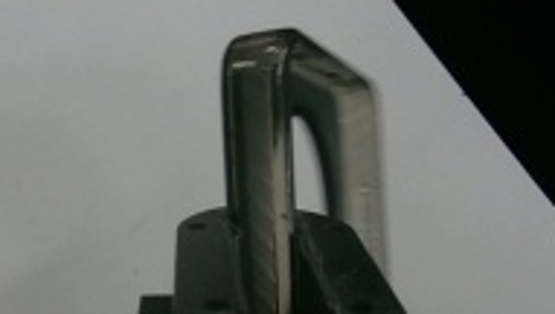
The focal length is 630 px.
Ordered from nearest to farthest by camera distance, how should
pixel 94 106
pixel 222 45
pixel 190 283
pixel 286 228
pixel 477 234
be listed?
pixel 190 283, pixel 286 228, pixel 94 106, pixel 222 45, pixel 477 234

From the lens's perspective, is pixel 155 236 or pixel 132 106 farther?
pixel 132 106

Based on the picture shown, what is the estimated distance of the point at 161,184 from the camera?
27.0cm

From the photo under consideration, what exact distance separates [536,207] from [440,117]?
81 mm

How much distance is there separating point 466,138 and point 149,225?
225 mm

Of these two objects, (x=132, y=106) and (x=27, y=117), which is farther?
(x=132, y=106)

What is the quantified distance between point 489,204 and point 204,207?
188mm

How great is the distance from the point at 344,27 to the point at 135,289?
225 mm

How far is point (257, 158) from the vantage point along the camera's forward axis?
0.106 m

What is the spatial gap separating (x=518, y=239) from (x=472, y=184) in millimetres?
41

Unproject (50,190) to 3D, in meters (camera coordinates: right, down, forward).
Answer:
(-0.089, 0.013, 0.241)

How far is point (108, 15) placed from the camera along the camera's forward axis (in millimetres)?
304

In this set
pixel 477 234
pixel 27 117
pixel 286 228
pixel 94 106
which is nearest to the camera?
pixel 286 228

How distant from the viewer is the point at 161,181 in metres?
0.271

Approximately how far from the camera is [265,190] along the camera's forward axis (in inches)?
4.15

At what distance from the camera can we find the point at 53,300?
0.219 meters

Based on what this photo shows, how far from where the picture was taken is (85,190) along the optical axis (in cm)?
25.0

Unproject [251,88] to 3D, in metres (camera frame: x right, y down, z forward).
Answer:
(-0.005, -0.011, 0.107)

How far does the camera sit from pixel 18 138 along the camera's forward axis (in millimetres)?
245

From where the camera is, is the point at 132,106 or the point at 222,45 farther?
the point at 222,45

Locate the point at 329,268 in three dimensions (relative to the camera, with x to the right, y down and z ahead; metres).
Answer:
(0.007, 0.016, 0.089)

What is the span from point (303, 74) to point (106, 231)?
6.08 inches

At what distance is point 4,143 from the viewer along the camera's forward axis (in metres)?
0.240
